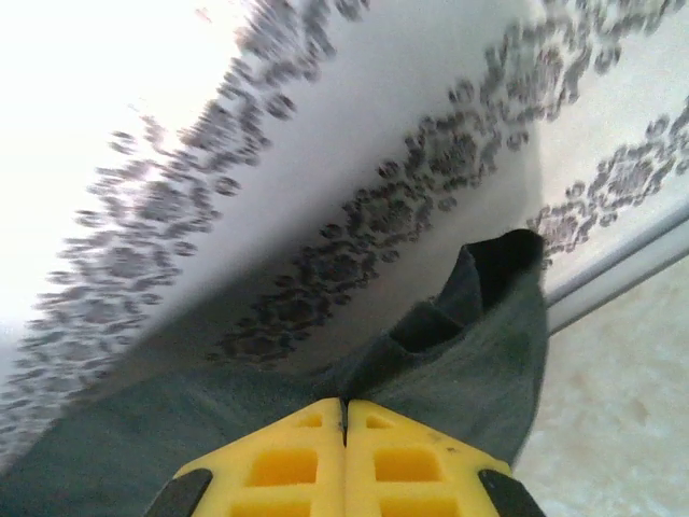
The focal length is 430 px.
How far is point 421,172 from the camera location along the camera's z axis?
26.5cm

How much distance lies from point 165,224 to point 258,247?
61mm

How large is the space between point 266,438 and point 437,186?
0.23 m

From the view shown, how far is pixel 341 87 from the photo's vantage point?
213mm

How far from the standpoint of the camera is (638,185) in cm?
30.9

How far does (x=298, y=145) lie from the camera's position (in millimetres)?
234

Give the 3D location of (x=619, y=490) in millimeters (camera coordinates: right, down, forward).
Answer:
(204, 169, 312)

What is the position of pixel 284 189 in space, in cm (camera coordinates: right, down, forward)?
(-3.6, -4.5, 25.5)

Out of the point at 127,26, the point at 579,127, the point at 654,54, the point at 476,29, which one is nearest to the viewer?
the point at 127,26

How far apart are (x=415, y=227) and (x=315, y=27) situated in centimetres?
15.2

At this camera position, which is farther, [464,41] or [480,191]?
[480,191]

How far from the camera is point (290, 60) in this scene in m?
0.20

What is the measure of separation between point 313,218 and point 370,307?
0.12 metres

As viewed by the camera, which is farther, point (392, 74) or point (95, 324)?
point (95, 324)

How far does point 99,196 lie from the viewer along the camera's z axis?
235mm

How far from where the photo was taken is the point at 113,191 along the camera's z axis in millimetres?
234

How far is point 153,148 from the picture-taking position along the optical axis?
219 millimetres

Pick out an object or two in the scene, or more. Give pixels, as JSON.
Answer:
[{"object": "cloth", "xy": [473, 367]}]
